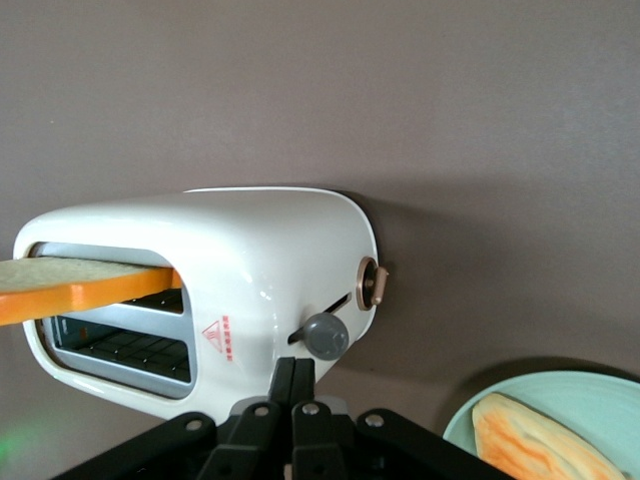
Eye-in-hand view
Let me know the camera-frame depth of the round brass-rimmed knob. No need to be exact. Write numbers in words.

two hundred eighty-one millimetres

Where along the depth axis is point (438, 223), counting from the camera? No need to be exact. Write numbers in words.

two hundred ninety-four millimetres

